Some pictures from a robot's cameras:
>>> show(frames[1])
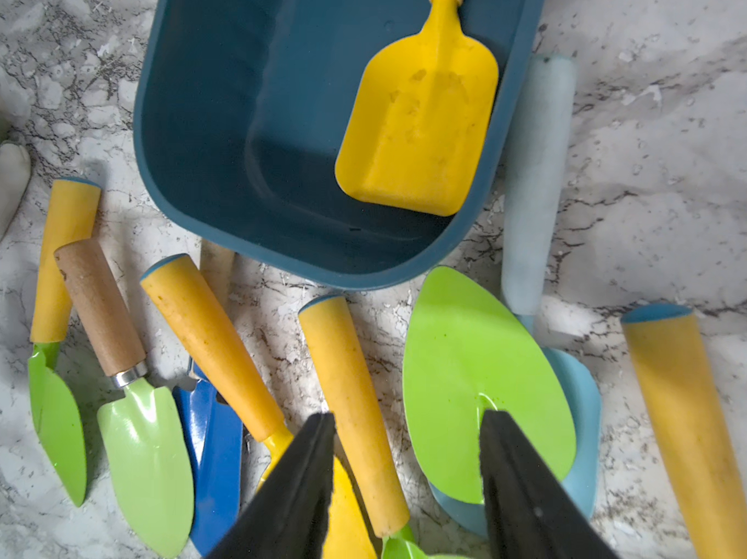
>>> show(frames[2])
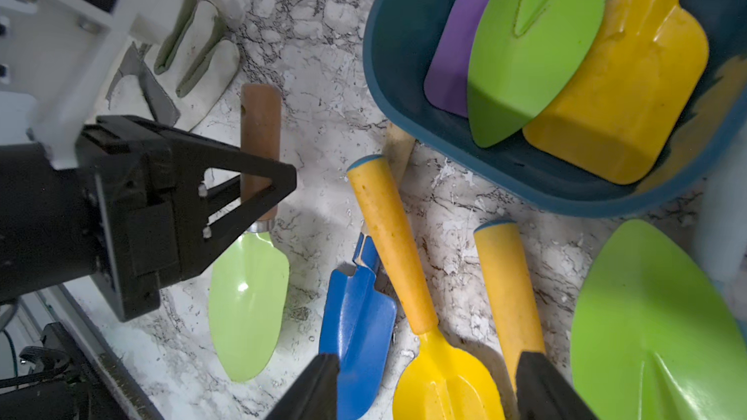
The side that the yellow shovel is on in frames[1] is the left.
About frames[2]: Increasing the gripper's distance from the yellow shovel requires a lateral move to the left.
